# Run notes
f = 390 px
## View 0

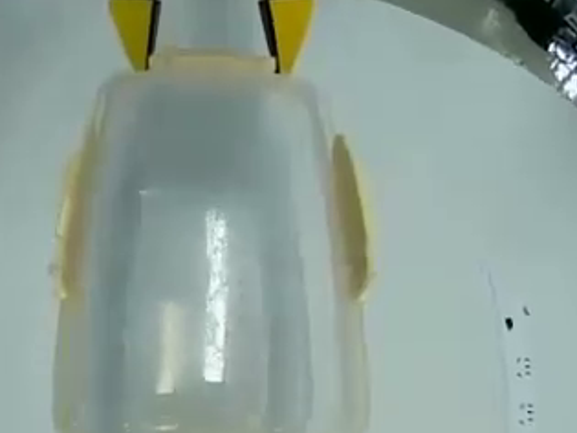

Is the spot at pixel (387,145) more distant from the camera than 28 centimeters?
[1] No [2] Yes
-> [2] Yes
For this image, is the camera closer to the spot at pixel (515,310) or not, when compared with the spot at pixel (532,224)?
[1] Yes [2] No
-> [1] Yes
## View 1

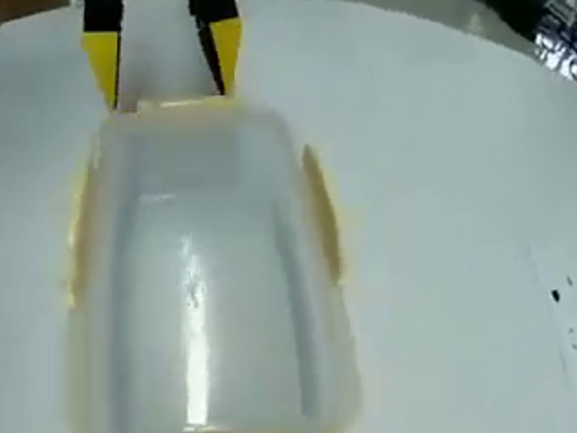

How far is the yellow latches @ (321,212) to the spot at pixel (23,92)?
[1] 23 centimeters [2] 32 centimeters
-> [2] 32 centimeters
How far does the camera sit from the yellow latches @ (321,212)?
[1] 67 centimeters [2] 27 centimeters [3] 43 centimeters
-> [2] 27 centimeters
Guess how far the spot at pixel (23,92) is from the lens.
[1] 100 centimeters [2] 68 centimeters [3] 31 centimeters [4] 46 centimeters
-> [3] 31 centimeters
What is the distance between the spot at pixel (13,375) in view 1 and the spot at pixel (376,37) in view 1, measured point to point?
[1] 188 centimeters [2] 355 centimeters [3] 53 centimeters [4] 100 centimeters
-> [3] 53 centimeters
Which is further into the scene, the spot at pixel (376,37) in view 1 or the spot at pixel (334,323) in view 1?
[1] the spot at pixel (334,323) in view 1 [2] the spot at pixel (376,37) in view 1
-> [2] the spot at pixel (376,37) in view 1
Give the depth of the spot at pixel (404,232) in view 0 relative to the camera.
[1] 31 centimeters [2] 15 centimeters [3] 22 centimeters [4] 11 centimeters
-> [1] 31 centimeters
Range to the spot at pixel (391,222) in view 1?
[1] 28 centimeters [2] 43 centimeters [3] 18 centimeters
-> [1] 28 centimeters
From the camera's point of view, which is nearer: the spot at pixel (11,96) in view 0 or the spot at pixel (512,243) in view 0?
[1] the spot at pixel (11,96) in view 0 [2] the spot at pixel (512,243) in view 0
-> [1] the spot at pixel (11,96) in view 0
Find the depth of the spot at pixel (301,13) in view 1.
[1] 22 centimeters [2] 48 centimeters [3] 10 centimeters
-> [2] 48 centimeters
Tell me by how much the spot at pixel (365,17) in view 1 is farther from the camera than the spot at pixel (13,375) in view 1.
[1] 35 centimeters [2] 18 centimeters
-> [1] 35 centimeters
